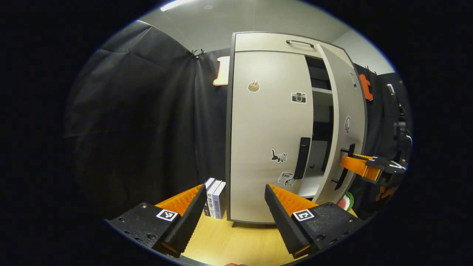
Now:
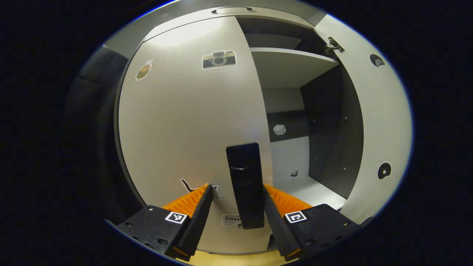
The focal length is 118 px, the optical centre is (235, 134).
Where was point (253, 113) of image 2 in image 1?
[308, 126]
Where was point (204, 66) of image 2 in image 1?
[292, 100]
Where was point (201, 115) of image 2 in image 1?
[289, 123]
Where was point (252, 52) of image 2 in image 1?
[312, 92]
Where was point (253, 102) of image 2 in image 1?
[309, 121]
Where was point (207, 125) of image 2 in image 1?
[291, 127]
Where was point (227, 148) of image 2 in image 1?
[301, 137]
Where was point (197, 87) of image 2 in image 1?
[289, 110]
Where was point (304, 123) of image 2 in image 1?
[327, 131]
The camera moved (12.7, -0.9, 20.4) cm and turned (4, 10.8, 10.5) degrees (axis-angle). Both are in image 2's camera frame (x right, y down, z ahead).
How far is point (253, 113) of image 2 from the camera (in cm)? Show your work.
Same point in image 1: (308, 126)
Lens distortion: too large to triangulate
Depth by eye ≈ 13.6 cm
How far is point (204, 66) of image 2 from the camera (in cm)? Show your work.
Same point in image 1: (292, 100)
Lens distortion: too large to triangulate
Depth by eye ≈ 13.3 cm
